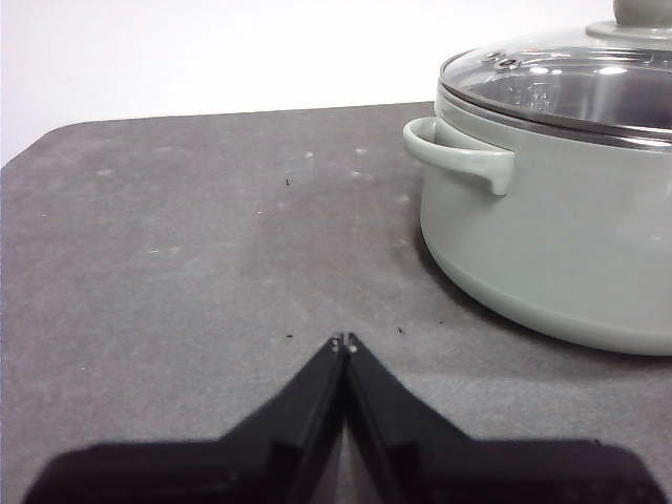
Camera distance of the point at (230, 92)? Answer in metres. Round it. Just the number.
0.74
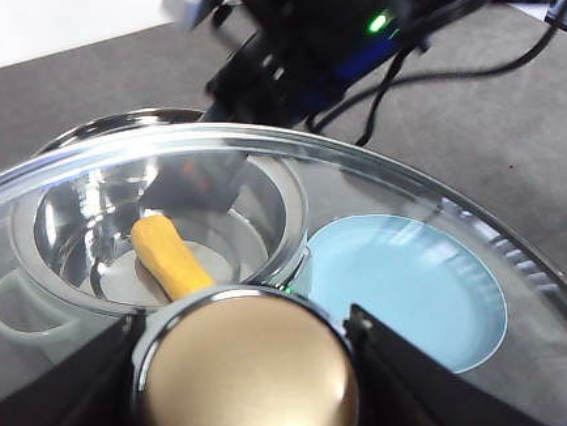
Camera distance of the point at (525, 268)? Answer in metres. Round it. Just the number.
0.19
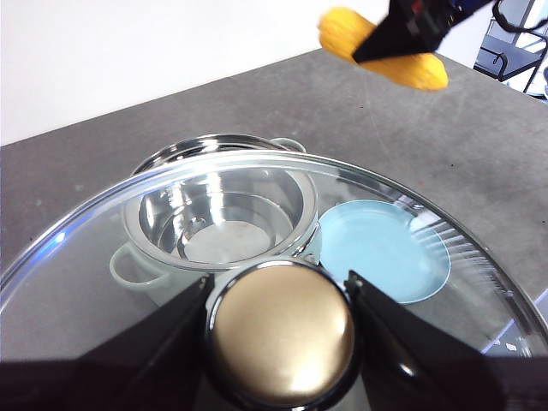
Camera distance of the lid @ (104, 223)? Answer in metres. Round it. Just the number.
0.19
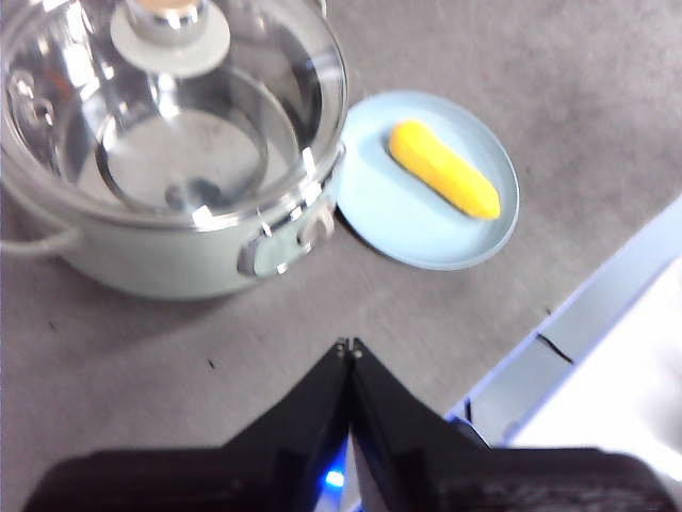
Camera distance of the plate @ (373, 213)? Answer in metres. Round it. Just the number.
0.47
